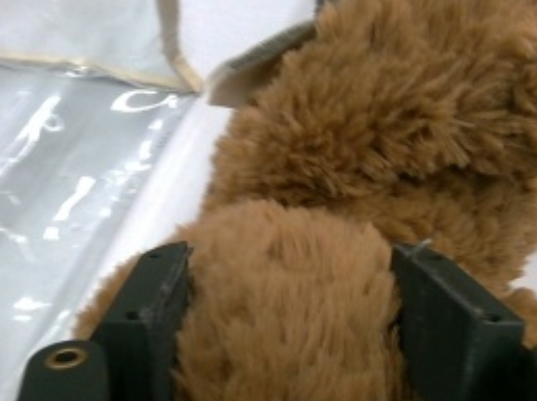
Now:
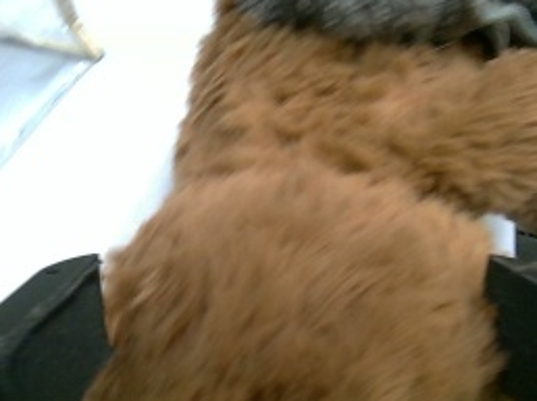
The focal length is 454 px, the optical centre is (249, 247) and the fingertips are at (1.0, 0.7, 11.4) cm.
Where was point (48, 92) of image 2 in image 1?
[152, 134]
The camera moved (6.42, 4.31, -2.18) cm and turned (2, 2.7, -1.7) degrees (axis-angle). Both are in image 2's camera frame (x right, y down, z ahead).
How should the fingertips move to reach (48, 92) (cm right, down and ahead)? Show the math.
Same point in image 1: (152, 134)
Lens distortion: small
With the camera's turn undone = (152, 134) rotated by (-2, -2.7, 1.7) degrees = (133, 146)
Disparity in x = 133 − 48 = 85 px
Pixels from centre = 133 − 249 = -116 px
Depth = (focal length × move right − pixels from centre × move ahead) ÷ disparity = (454 × 6.42 − (-116) × (-2.18)) ÷ 85 = (2914.68 − 252.88) ÷ 85 = 2661.8 ÷ 85 = 31.3 cm
Right of the camera ≈ -14.0 cm
Down from the camera ≈ -10.8 cm
From the fingertips = (right, down, depth) − fingertips = (-14.0, -10.8, 31.3) − (1.0, 0.7, 11.4) = (-15.0, -11.5, 19.9) cm
Between the fingers? no
